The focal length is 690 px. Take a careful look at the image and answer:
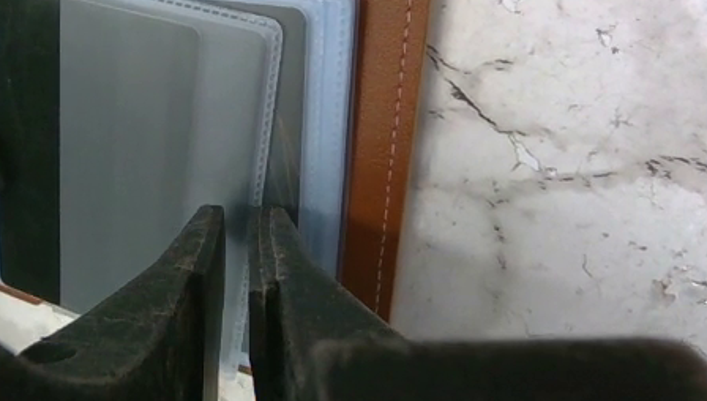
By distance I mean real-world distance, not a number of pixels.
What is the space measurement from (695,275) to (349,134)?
6.9 cm

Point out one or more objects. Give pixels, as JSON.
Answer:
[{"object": "clear sleeves", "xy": [245, 100]}]

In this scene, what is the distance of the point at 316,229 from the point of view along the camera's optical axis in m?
0.149

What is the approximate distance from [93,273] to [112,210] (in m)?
0.021

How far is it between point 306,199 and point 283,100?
22 mm

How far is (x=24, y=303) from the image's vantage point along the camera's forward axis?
0.203 meters

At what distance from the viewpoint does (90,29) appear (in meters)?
0.148

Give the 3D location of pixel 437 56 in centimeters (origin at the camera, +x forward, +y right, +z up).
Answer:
(13.8, 1.7, 2.9)

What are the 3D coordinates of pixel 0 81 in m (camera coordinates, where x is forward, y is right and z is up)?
(0.161, -0.089, 0.030)

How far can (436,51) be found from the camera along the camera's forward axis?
0.137m

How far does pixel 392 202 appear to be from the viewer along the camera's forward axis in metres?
0.145

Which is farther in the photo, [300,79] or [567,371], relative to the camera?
[300,79]

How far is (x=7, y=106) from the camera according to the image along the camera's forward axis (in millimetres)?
163

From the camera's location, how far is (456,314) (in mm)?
155

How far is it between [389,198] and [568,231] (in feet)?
0.116

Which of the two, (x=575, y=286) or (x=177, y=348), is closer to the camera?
(x=177, y=348)

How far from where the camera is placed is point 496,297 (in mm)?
150

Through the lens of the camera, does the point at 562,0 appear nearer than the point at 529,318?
Yes
